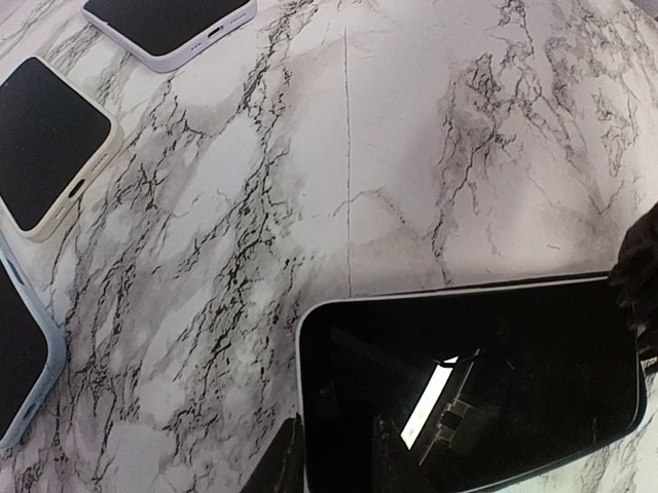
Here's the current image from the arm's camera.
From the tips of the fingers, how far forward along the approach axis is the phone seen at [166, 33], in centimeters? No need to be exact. 13 centimeters
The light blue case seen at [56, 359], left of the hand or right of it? left
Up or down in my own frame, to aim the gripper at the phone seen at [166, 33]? up
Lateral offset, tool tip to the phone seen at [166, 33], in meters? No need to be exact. 0.10 meters left
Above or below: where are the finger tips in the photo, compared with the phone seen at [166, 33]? below
